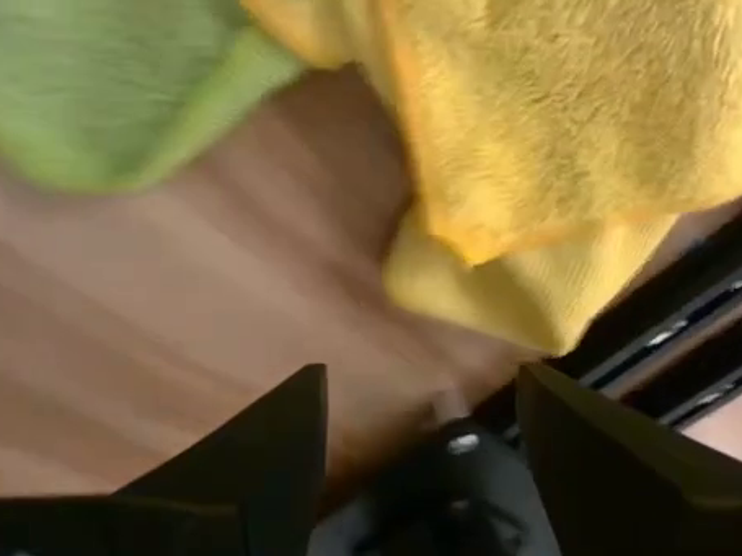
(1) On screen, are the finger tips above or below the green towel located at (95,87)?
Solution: below
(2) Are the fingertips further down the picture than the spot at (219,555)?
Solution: no
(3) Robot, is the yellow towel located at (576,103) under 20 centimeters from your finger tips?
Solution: yes
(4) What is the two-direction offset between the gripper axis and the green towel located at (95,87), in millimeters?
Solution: 87 millimeters left, then 59 millimeters up
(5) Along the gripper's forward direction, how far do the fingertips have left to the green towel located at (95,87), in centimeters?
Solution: 5.7 centimeters
